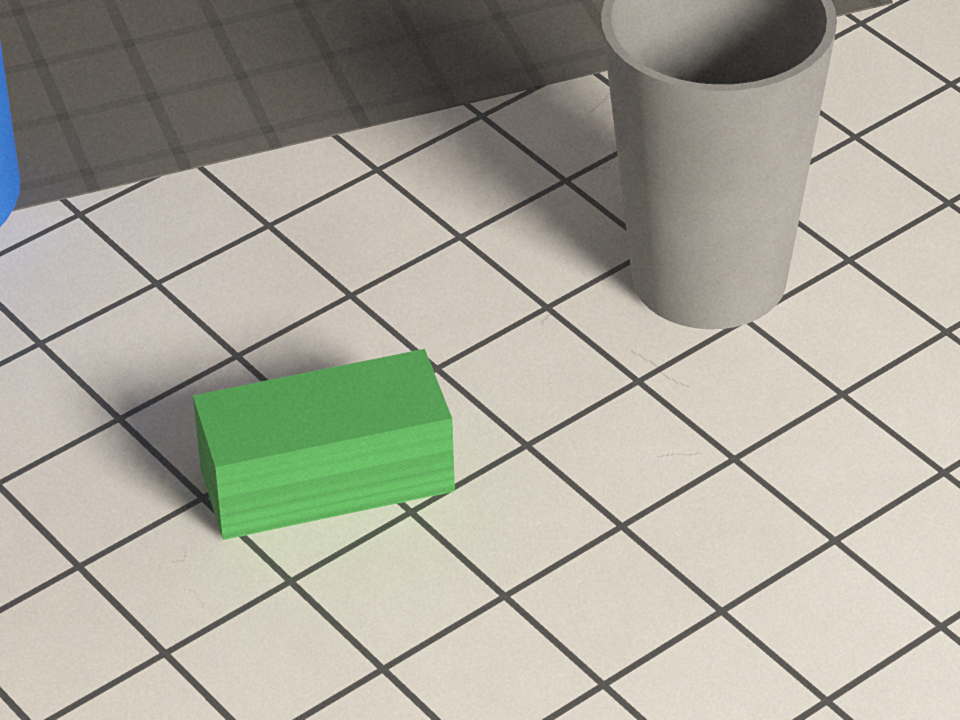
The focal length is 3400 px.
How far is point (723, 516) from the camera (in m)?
1.03
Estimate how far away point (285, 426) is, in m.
1.01
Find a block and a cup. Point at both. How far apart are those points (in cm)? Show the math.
Block: at (324, 443), depth ~ 100.9 cm
Cup: at (714, 146), depth ~ 102.7 cm
Difference across the image ~ 14.7 cm
Depth difference = 102.7 - 100.9 = 1.8 cm
Total distance = sqrt(difference across the image**2 + depth difference**2) = sqrt(14.7**2 + 1.8**2) = 14.8 cm
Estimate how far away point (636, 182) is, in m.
1.06
